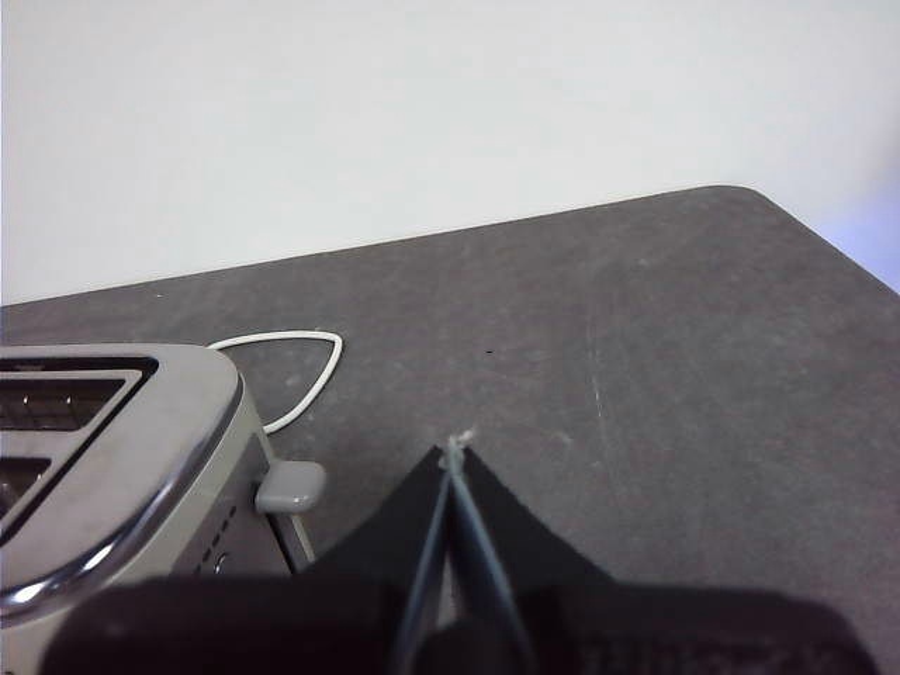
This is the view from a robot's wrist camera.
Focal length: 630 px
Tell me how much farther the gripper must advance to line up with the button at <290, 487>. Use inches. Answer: Roughly 5.3 in.
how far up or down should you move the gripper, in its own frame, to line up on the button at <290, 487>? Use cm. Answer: It's 10.0 cm down.
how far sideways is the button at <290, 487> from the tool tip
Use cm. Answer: About 7.9 cm left.
